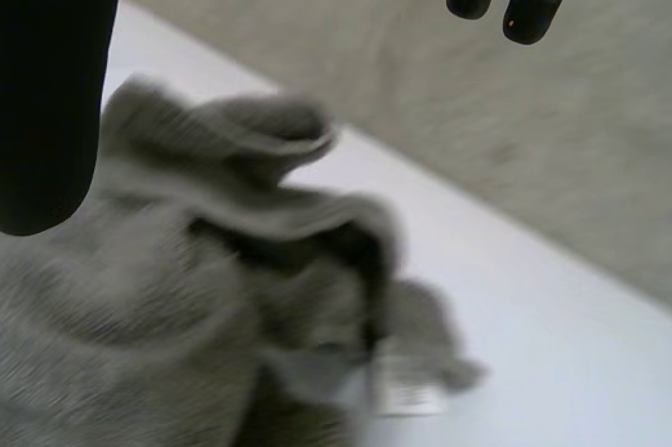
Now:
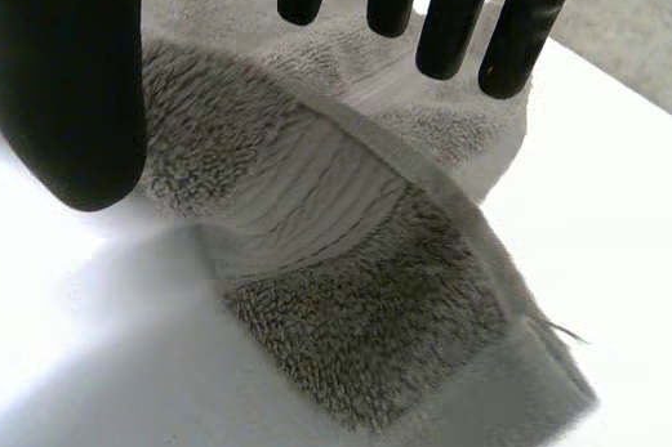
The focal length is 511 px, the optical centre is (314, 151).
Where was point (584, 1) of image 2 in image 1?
[498, 166]
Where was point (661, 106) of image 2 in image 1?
[580, 257]
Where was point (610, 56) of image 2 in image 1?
[528, 213]
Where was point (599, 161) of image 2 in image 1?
[528, 346]
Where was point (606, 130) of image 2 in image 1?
[533, 304]
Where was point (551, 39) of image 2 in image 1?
[473, 203]
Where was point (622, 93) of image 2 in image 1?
[543, 253]
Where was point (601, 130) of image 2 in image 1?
[528, 306]
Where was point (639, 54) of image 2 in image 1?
[552, 212]
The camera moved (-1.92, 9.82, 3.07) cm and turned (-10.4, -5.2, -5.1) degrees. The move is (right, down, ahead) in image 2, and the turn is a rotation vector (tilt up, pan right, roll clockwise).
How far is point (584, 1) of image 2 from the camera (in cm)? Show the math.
Match in image 1: (498, 166)
Lens distortion: small
With the camera's turn undone = (498, 166) rotated by (10.4, 5.2, 5.1) degrees = (556, 91)
Disparity in y = 91 - 1 = 90 px
Pixels from centre = 91 - 151 = -60 px
Depth = (focal length × move down - pixels from centre × move ahead) / disparity = (511 × 9.82 - (-60) × 3.07) / 90 = (5018.02 - (-184.2)) / 90 = 5202.22 / 90 = 57.8 cm
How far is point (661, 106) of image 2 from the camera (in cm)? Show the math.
Match in image 1: (580, 257)
Lens distortion: small
With the camera's turn undone = (580, 257) rotated by (10.4, 5.2, 5.1) degrees = (627, 192)
Disparity in y = 192 - 106 = 86 px
Pixels from centre = 192 - 151 = 41 px
Depth = (focal length × move down - pixels from centre × move ahead) / disparity = (511 × 9.82 - 41 × 3.07) / 86 = (5018.02 - 125.87) / 86 = 4892.15 / 86 = 56.9 cm
